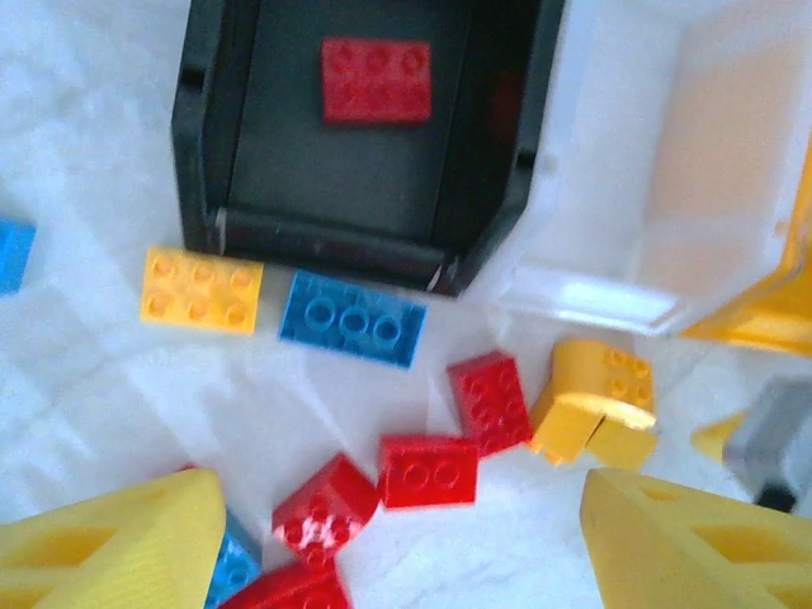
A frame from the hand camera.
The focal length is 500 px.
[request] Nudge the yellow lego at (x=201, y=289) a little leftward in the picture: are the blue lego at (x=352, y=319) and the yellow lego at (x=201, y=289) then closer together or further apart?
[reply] further apart
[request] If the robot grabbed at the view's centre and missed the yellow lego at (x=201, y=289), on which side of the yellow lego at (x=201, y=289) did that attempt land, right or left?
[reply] right
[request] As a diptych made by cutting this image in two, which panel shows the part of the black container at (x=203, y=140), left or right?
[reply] left
